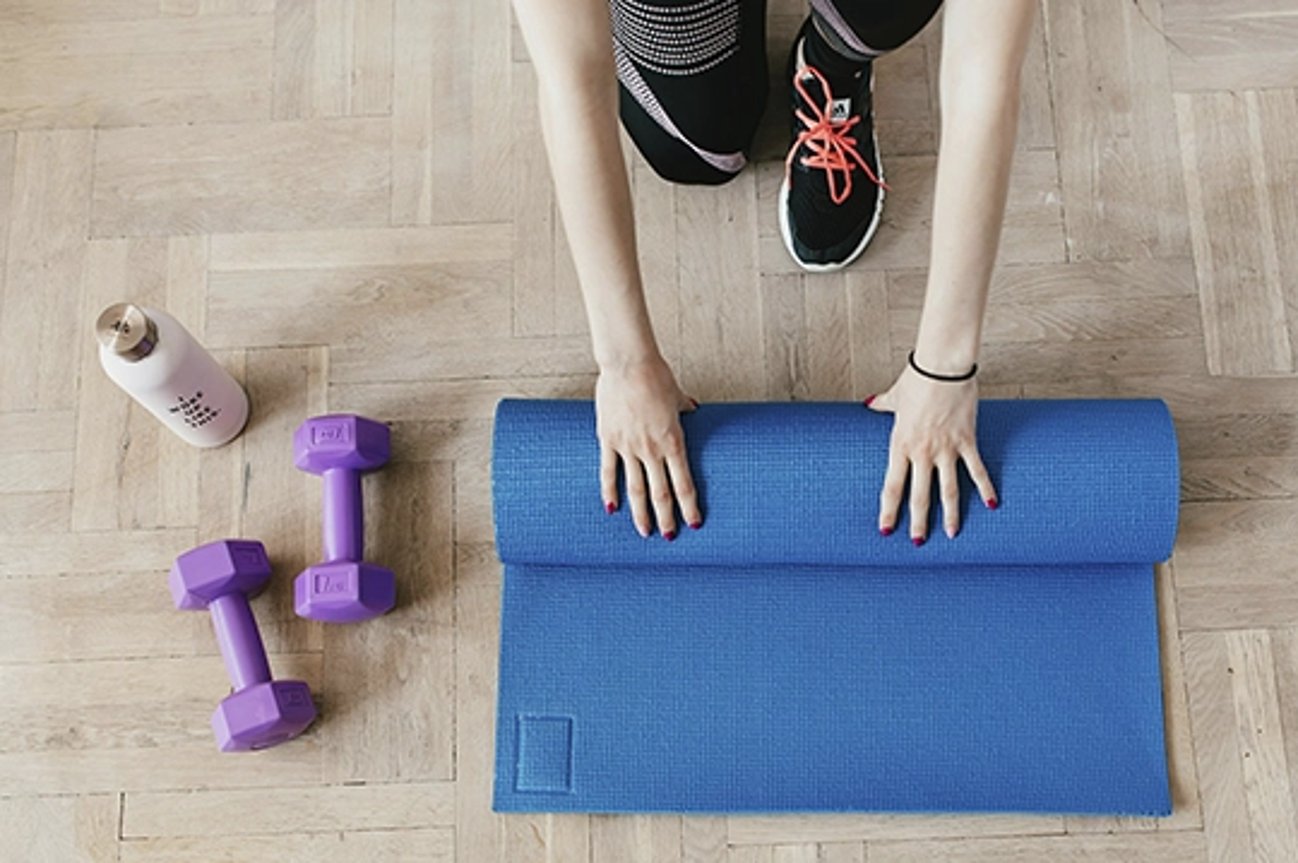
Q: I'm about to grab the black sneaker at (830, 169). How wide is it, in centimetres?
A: 9.1
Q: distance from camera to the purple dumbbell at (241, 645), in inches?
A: 62.5
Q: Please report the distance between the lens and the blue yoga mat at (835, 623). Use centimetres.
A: 160.0
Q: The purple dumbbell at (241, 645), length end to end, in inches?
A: 7.4
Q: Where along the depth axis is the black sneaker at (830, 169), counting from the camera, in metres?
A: 1.677
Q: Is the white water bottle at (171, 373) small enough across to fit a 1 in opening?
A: no
